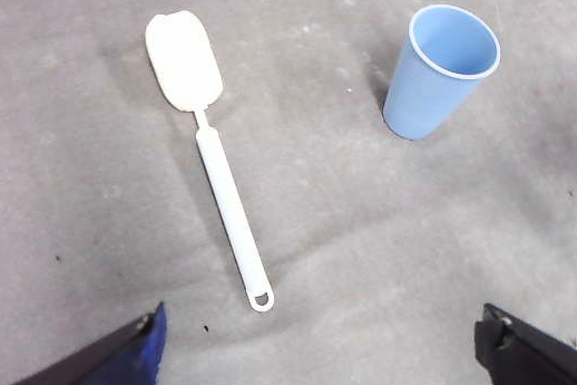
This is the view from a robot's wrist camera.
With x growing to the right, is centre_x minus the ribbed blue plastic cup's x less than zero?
Yes.
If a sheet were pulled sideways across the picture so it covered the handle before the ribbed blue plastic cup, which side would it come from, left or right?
Left.
